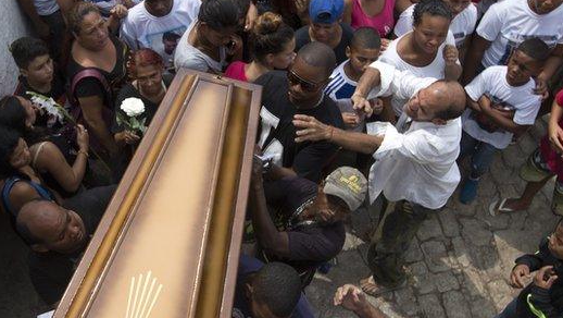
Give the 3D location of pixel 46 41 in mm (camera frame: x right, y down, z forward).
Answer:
(-2041, -1015, 4694)

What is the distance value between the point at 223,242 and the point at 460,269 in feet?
9.99

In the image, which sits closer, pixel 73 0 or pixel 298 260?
pixel 298 260

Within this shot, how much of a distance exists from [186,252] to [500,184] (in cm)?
402

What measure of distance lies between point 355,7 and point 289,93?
4.76ft

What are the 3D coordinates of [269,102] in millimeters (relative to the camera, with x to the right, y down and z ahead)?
(-89, -354, 3597)

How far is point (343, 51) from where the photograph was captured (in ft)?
14.1

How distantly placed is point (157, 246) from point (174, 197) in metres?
0.25

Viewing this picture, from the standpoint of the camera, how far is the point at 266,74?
368 cm

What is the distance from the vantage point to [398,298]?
14.8 feet

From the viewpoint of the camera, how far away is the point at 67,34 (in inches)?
164

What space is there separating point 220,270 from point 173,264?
189mm

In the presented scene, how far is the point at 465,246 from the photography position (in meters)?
4.97

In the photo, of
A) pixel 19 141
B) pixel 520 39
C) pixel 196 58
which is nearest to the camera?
pixel 19 141

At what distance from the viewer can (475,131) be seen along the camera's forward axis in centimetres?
476

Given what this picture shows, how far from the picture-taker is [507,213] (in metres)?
5.27

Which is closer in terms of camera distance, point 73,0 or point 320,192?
point 320,192

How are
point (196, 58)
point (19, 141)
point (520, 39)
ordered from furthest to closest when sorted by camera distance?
point (520, 39) → point (196, 58) → point (19, 141)

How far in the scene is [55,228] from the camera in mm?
2835

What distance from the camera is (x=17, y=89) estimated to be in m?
3.82

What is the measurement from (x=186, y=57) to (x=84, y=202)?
1255 mm

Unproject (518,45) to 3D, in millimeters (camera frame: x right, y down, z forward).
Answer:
(1763, -854, 4515)
